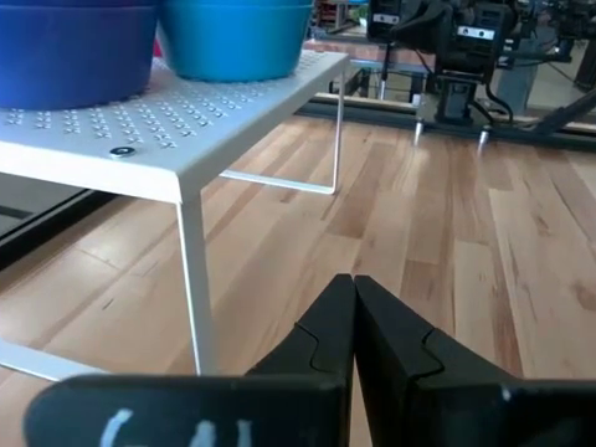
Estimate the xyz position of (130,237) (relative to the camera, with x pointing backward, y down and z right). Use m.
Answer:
(-0.376, 0.013, -0.152)

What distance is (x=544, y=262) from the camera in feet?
1.164

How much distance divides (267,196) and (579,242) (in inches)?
12.71

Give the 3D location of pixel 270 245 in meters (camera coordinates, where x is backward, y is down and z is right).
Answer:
(-0.370, 0.020, -0.025)

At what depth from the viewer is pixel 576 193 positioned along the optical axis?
468 mm

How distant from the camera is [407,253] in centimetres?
36.3

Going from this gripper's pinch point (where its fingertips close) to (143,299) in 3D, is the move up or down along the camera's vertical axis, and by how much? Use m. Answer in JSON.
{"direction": "down", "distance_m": 0.038}

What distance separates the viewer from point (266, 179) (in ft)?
1.565

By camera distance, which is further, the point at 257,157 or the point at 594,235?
the point at 257,157

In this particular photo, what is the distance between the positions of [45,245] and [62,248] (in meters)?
0.019

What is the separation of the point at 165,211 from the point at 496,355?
324mm

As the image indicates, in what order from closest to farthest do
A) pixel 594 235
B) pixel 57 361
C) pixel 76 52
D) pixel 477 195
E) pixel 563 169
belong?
pixel 76 52 → pixel 57 361 → pixel 594 235 → pixel 477 195 → pixel 563 169

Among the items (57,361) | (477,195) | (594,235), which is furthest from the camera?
(477,195)

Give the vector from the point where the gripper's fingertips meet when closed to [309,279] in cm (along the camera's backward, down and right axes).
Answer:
(-22.3, 2.6, -0.7)

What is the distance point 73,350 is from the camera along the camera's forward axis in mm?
270

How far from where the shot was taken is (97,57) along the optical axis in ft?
0.701

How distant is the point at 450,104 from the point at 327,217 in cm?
38.5

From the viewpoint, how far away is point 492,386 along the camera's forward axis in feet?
0.129

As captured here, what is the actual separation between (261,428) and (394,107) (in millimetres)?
724

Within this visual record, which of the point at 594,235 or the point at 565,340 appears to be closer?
the point at 565,340

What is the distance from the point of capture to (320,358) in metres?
0.062

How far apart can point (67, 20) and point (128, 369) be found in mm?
198

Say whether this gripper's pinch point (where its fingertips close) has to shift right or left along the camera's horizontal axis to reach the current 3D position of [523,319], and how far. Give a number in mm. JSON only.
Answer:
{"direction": "right", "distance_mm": 156}

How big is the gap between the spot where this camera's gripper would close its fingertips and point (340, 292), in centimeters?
1.8

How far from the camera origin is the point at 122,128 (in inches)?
7.40

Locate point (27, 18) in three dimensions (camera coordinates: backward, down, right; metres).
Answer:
(-0.188, -0.093, -0.121)
